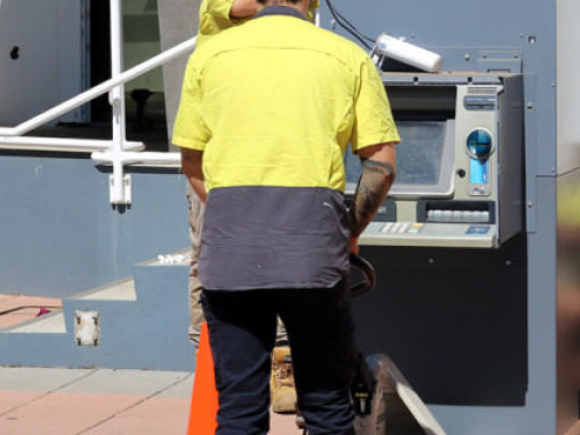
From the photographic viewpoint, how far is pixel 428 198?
31.4 ft

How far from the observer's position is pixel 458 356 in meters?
10.4

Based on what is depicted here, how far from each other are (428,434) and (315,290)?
5.45ft

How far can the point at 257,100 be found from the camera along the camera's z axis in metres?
7.86

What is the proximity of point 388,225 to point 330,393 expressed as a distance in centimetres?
160

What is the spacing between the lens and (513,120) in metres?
9.89

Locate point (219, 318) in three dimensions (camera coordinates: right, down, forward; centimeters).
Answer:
(-19, 28, 800)

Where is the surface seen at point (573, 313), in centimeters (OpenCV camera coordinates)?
(102, 35, 1053)

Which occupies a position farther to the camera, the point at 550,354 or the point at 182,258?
the point at 182,258

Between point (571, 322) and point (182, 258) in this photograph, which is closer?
point (571, 322)

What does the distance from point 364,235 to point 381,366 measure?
1.45 ft

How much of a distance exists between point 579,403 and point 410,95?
157cm

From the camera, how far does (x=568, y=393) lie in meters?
10.5

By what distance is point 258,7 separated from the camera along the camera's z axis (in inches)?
395

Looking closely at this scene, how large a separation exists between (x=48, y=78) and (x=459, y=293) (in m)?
9.33

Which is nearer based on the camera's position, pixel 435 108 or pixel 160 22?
pixel 435 108

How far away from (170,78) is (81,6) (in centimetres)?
539

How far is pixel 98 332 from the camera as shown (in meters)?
13.2

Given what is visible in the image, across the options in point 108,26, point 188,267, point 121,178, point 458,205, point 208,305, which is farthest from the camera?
point 108,26

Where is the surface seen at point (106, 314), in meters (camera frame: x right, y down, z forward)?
(-0.82, 0.44, 13.14)

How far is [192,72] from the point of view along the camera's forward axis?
8223 millimetres

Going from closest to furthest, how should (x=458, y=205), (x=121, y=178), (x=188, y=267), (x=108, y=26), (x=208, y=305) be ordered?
(x=208, y=305), (x=458, y=205), (x=188, y=267), (x=121, y=178), (x=108, y=26)

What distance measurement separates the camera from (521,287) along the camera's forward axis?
402 inches
